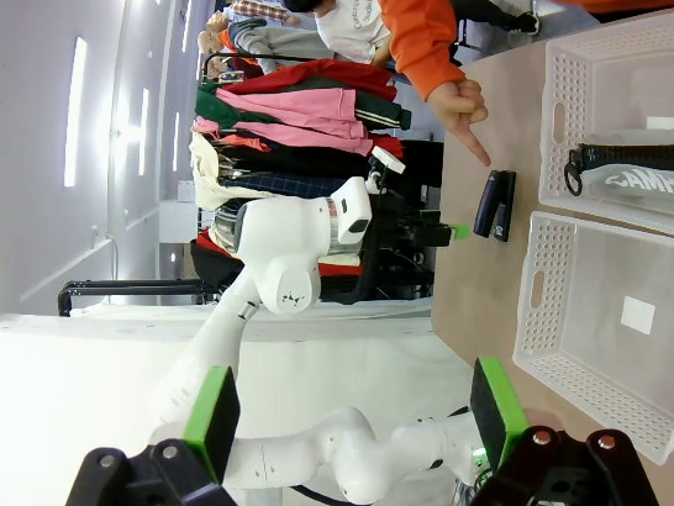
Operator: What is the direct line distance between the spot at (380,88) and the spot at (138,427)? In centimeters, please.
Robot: Around 187.7 centimeters.
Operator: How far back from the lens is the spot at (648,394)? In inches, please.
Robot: Around 16.2 inches.
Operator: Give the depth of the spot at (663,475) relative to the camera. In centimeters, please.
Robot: About 36.8 centimeters.
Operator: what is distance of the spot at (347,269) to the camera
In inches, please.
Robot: 83.0 inches.
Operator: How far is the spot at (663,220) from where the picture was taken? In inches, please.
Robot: 14.3 inches or so.
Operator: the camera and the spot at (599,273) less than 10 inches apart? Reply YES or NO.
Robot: NO
